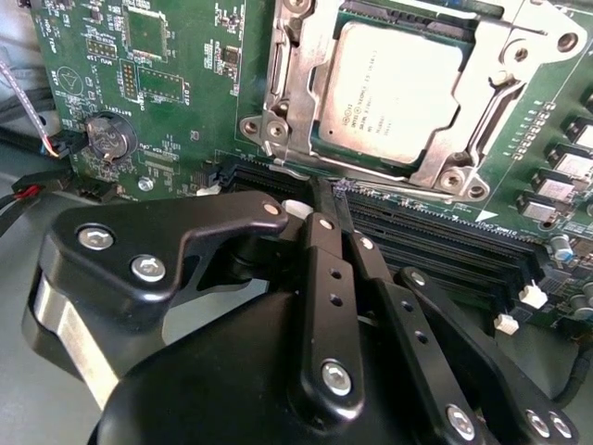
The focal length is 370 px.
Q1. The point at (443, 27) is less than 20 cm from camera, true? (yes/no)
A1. Yes.

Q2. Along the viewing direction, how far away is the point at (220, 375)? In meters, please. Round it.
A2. 0.06 m.

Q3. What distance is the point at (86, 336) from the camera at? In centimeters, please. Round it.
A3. 7 cm.

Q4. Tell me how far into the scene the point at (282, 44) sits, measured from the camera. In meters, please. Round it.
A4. 0.12 m.

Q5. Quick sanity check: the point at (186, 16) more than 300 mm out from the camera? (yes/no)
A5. No.

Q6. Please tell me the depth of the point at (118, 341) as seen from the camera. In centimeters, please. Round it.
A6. 7 cm.

